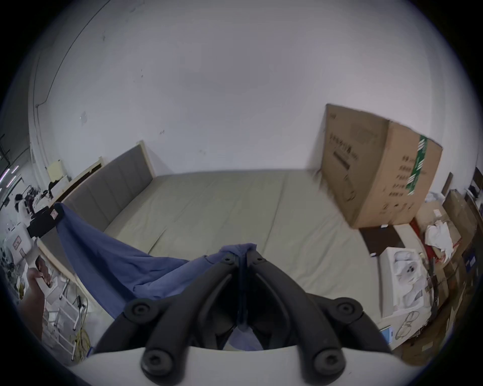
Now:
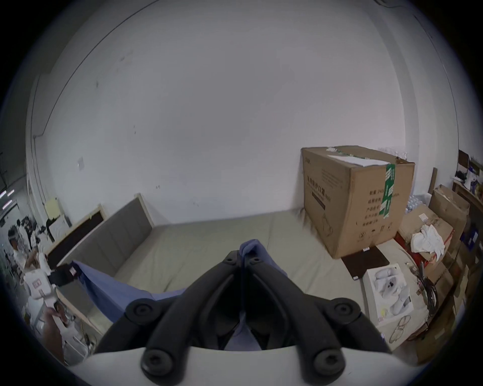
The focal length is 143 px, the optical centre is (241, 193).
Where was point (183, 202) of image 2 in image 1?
[188, 149]
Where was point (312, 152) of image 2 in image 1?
[340, 106]
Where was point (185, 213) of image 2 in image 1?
[190, 162]
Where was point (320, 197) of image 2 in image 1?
[344, 156]
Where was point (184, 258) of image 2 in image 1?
[182, 208]
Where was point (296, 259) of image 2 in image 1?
[311, 221]
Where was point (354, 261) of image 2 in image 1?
[372, 236]
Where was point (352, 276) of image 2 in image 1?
[370, 252]
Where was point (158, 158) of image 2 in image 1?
[165, 101]
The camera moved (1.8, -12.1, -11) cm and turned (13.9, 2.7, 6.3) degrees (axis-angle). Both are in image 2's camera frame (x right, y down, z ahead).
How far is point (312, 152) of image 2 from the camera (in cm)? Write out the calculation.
Match in image 1: (340, 106)
Lens distortion: too large to triangulate
Depth ≈ 81.8 cm
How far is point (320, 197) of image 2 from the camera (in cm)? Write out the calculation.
Match in image 1: (344, 156)
Lens distortion: too large to triangulate
Depth ≈ 78.2 cm
